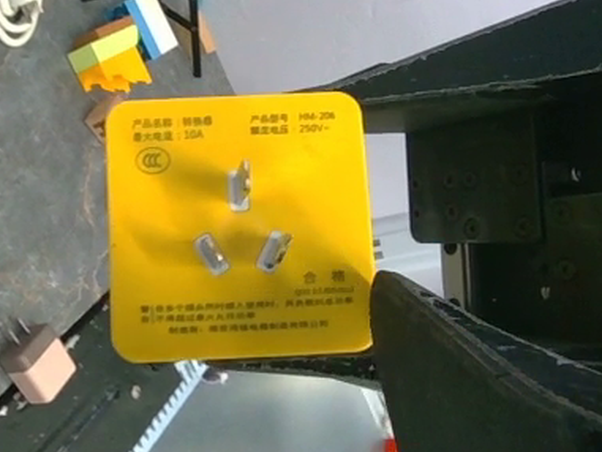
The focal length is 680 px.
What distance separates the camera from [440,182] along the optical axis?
0.742 ft

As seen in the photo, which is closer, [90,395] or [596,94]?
[596,94]

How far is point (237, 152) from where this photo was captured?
15.5cm

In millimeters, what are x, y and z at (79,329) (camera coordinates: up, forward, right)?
(-87, 554, -186)

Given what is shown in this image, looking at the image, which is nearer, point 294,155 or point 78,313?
point 294,155

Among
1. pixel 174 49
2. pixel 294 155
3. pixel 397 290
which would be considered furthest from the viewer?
pixel 174 49

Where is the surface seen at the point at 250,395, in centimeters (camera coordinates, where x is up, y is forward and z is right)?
(-18.5, 75.4, -5.8)

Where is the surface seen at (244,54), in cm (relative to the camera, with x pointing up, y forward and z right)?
(22.3, 88.2, -7.6)

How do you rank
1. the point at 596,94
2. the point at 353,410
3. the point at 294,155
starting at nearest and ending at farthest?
the point at 294,155
the point at 596,94
the point at 353,410

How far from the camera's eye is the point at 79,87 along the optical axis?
0.61 m

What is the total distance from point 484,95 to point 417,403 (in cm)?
8.9

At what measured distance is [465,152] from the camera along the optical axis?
0.715ft

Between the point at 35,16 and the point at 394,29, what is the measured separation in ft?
1.41

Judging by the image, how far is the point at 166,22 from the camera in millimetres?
706

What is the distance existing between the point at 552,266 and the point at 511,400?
11.6 cm

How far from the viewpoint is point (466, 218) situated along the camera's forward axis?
0.22 m

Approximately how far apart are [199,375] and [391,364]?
0.57 meters

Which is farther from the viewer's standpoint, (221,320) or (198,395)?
(198,395)

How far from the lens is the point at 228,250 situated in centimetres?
15.2

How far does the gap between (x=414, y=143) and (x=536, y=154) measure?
0.141 feet

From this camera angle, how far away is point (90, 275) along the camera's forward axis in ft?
1.89

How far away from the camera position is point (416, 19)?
807 mm

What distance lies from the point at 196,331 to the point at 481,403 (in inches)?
2.65
